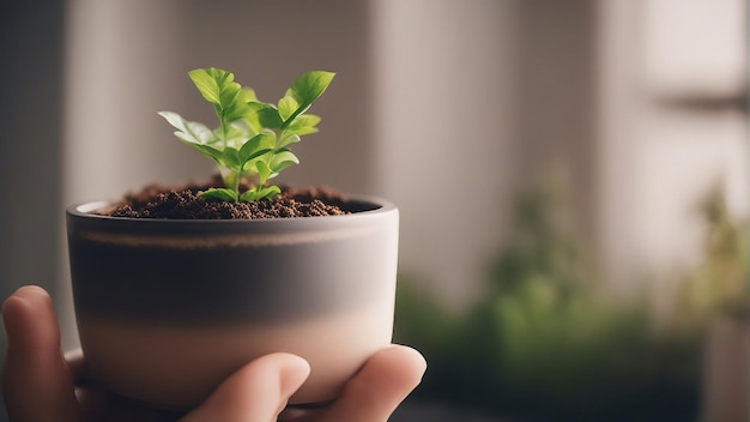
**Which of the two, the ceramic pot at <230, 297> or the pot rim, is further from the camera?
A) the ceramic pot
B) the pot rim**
B

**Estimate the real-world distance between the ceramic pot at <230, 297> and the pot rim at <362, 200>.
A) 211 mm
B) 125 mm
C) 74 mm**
C

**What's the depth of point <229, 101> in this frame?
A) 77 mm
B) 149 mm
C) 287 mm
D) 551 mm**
C

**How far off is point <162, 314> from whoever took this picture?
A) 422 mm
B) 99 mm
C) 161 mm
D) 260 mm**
D

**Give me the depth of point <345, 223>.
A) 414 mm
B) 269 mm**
B

